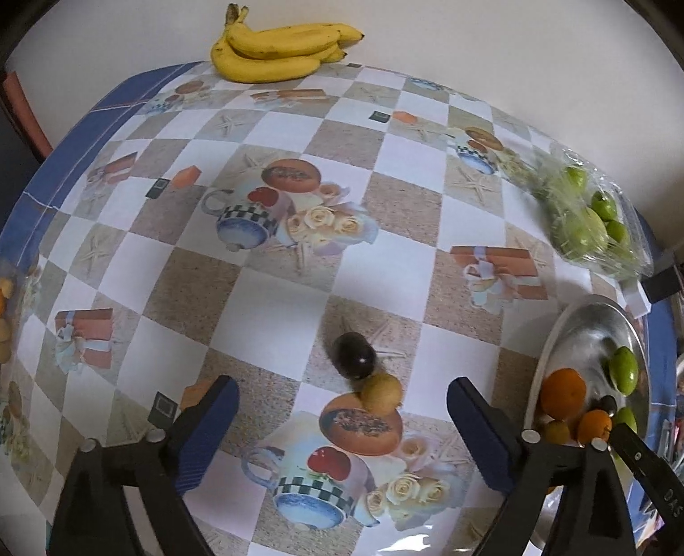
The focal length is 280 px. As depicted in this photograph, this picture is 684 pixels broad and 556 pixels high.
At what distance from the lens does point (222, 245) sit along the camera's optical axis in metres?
0.196

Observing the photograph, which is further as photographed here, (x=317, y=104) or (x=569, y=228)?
(x=317, y=104)

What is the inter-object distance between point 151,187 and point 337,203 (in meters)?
0.189

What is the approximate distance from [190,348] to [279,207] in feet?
0.415

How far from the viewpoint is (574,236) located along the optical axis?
196 millimetres

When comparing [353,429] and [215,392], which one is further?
[353,429]

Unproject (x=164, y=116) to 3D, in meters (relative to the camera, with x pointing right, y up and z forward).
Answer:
(-0.241, 0.228, 0.271)

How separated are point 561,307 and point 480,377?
0.121 metres

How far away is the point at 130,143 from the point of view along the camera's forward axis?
0.817 ft

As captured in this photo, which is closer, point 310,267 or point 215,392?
point 215,392

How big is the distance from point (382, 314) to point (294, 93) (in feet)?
0.966

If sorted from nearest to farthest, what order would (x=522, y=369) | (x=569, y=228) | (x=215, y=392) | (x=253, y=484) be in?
(x=215, y=392) → (x=253, y=484) → (x=522, y=369) → (x=569, y=228)

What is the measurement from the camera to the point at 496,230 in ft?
0.728

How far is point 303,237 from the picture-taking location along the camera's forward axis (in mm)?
202

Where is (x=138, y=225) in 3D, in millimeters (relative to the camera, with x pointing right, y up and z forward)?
(-186, 53, 200)

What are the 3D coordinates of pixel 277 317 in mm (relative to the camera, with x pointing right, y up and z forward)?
(-43, -26, 178)

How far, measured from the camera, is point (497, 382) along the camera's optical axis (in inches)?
6.63

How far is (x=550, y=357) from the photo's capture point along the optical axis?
173 mm

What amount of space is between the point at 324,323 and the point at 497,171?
0.251 m

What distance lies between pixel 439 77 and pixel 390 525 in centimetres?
53.2

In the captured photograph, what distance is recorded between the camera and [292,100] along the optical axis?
0.917 ft

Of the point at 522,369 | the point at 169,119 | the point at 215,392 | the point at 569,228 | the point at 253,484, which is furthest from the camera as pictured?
the point at 169,119

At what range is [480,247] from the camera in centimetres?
21.2
